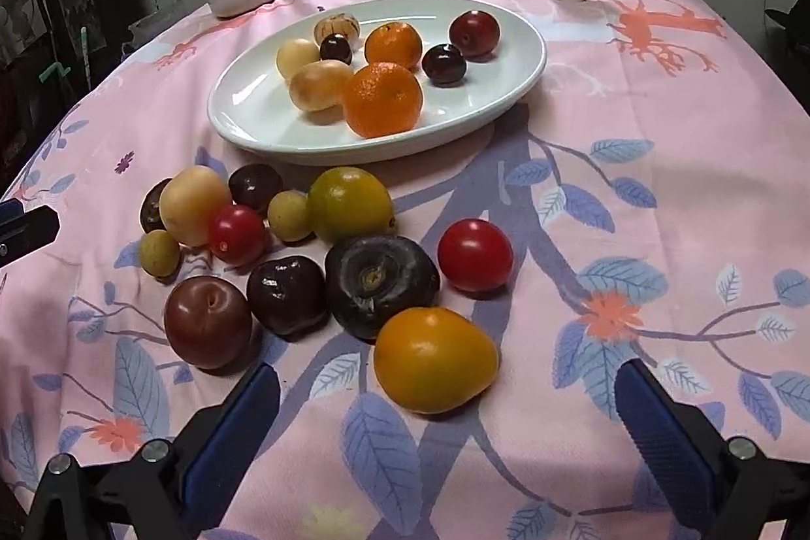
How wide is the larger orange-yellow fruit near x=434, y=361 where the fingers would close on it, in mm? About 38 mm, judging by the image.
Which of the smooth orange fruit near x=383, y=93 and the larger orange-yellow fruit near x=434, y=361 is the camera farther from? My answer is the smooth orange fruit.
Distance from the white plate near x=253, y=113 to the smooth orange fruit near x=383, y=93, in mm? Around 127 mm, point to point.
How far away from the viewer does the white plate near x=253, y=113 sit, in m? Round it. 0.27 m or so.
